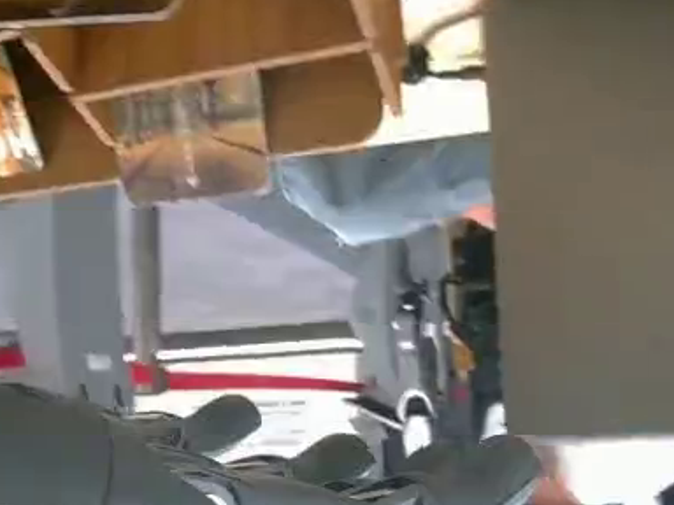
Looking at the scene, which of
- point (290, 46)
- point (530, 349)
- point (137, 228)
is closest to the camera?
point (290, 46)

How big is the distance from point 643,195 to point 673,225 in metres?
0.02

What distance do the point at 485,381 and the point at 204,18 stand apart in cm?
206.1

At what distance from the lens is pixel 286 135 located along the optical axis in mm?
254

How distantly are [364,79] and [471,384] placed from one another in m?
2.08

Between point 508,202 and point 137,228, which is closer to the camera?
point 508,202

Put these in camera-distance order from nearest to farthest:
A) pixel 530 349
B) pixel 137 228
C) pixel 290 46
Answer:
pixel 290 46, pixel 530 349, pixel 137 228

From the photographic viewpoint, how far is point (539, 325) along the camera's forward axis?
30.9cm

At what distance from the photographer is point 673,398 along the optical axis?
0.919 feet

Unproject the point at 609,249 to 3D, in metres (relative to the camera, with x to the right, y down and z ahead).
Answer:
(0.115, -0.001, 0.317)

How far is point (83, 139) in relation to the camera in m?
0.28

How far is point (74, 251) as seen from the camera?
4.868 ft

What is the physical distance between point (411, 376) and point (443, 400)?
12.8 centimetres

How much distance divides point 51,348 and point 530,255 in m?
1.25

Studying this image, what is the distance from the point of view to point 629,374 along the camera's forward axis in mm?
289

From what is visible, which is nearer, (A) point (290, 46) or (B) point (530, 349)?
(A) point (290, 46)

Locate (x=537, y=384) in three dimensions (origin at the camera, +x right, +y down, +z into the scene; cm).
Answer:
(7.9, 5.2, 29.6)

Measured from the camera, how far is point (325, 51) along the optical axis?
22.5 centimetres

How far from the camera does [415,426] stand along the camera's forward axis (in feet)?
7.35

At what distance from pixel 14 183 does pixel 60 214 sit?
4.143 feet

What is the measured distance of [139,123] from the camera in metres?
0.26

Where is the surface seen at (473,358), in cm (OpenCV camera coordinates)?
(40.7, 31.8, 225.8)

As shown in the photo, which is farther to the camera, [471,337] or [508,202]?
[471,337]
